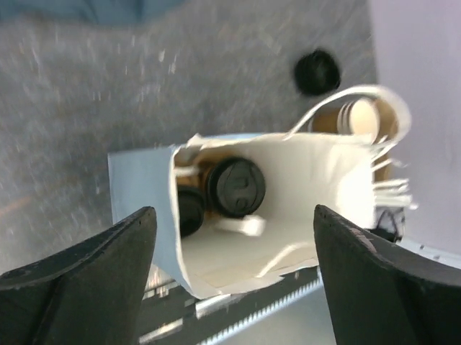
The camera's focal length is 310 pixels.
**Question:** how far to the black sip lid @ [235, 187] from the fingertips
**Answer:** I'd put it at 10.8 inches.

